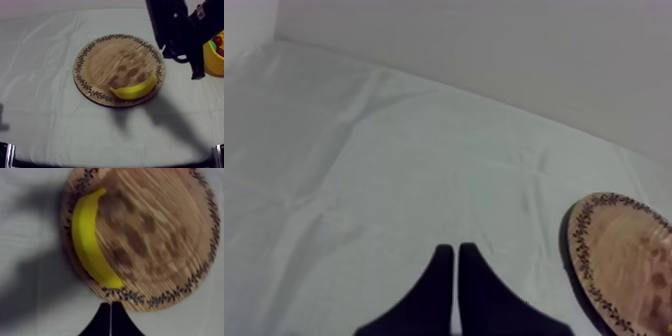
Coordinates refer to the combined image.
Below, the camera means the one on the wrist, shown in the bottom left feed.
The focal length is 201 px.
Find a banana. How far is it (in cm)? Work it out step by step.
Location: (88, 242)
Edge pixels: (85, 195), (102, 286)
Size in pixels = sqrt((102 - 85)**2 + (286 - 195)**2) = 93 px
Actual size ~ 12.6 cm
Distance from the camera = focal length * actual size / size in pixels = 201 * 12.6 / 93 = 27.2 cm
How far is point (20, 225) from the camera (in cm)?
25.7
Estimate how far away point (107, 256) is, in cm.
30.0
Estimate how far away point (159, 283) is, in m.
0.330
